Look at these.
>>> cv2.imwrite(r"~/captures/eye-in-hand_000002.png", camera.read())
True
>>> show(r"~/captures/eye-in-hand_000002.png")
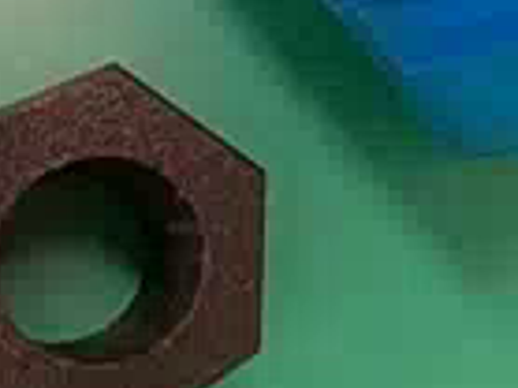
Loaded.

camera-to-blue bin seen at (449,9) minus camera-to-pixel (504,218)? -3.2 inches.
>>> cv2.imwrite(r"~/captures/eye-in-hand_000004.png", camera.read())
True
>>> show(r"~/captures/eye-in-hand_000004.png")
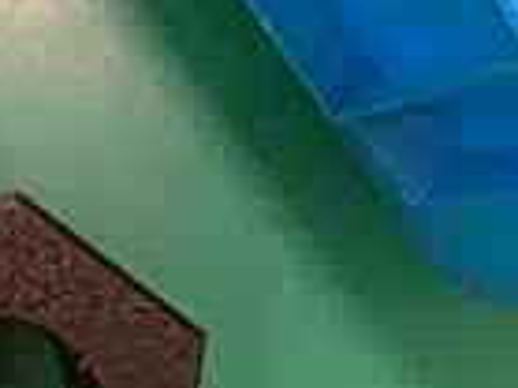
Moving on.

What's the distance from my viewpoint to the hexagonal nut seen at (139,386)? 7.0 inches.
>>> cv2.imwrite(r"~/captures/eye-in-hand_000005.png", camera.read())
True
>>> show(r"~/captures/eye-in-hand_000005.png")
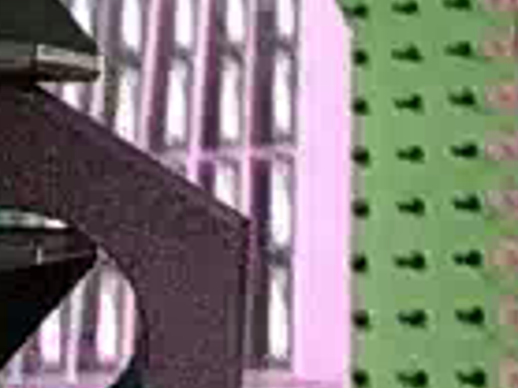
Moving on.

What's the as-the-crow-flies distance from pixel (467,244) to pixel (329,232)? 5.0 inches.
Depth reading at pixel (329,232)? 26.1 inches.
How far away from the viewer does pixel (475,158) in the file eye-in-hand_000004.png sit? 8.0 inches.
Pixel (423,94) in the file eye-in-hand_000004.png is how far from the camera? 7.7 inches.
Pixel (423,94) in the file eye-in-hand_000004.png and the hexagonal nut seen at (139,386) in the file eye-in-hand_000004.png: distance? 3.7 inches.
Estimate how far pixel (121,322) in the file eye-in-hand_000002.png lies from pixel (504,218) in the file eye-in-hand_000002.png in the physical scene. 6.4 inches.
